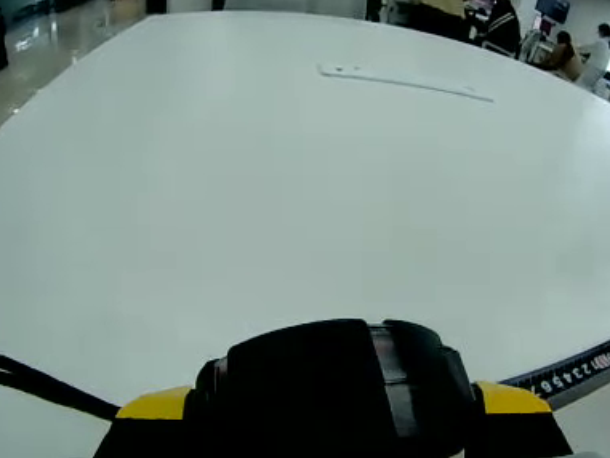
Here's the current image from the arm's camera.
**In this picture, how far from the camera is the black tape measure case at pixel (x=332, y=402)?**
It's about 70 mm away.

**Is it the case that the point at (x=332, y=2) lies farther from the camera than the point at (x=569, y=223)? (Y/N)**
Y

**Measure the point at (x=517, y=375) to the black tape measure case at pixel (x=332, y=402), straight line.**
~139 mm

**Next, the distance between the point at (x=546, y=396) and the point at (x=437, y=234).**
Estimated: 130 mm.

